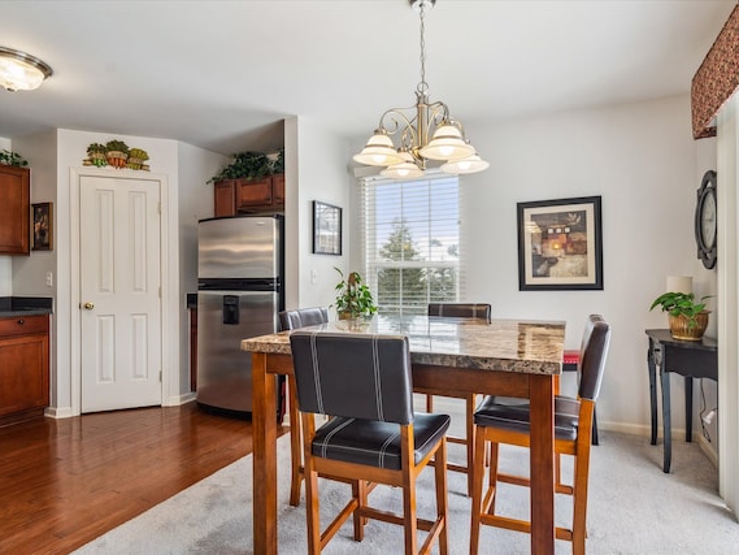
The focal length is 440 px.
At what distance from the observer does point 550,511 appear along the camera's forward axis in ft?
4.64

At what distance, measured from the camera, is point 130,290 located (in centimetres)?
410

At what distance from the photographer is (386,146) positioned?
2028mm

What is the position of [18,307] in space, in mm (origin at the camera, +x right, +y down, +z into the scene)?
(-3162, 270, 4152)

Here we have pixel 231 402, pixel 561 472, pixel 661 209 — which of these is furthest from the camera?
pixel 231 402

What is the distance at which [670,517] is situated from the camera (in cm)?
207

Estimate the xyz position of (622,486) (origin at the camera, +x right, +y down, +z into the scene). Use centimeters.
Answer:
(140, 115, 240)

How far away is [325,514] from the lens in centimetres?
226

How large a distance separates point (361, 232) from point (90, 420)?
2.80 meters

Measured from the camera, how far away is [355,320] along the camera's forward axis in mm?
2578

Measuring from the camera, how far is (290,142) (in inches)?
143

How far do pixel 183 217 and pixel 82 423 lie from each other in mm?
1942

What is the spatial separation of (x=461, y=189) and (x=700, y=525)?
2.71 m

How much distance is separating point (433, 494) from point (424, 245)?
7.05 feet

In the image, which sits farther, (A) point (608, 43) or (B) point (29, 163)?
(B) point (29, 163)

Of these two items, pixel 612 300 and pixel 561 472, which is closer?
pixel 561 472

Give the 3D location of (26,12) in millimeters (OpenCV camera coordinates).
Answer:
(-1645, -1275, 2207)

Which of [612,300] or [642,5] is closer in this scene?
[642,5]

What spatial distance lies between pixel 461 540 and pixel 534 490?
71 centimetres

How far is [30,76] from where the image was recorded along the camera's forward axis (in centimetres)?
271

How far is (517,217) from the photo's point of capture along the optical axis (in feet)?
11.7

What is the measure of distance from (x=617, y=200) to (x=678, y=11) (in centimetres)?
140

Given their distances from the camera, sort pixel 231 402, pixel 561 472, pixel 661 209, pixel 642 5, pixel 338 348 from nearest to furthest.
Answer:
pixel 338 348 < pixel 642 5 < pixel 561 472 < pixel 661 209 < pixel 231 402
